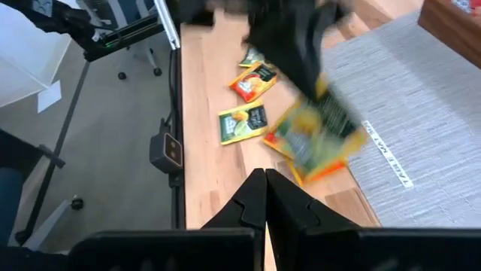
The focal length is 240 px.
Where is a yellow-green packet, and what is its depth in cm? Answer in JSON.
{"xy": [243, 120], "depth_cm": 39.4}
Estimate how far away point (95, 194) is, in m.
1.579
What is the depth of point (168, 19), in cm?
57.5
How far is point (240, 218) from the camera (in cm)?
6.2
